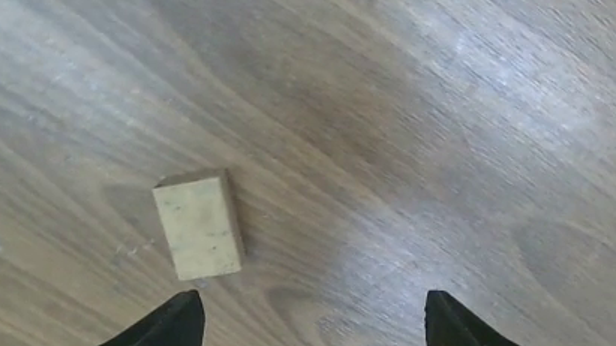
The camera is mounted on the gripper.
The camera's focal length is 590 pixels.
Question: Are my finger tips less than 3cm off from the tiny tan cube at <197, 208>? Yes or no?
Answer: no

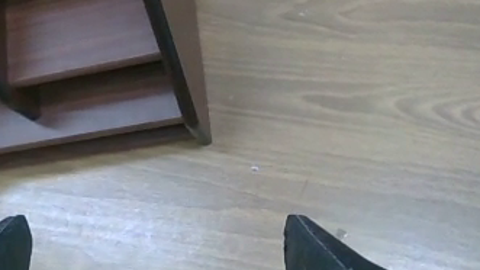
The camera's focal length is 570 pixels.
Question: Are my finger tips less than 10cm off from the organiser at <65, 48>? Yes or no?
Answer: no

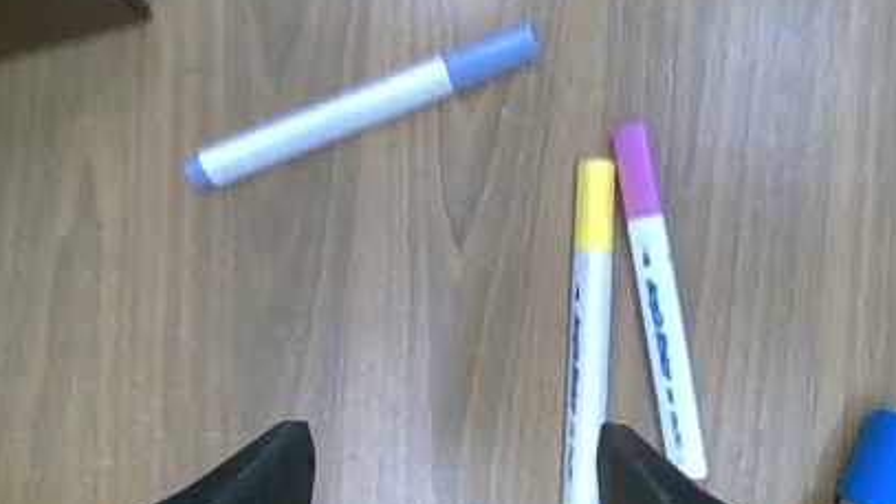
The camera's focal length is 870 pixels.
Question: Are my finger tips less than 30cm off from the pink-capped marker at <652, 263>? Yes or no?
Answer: yes

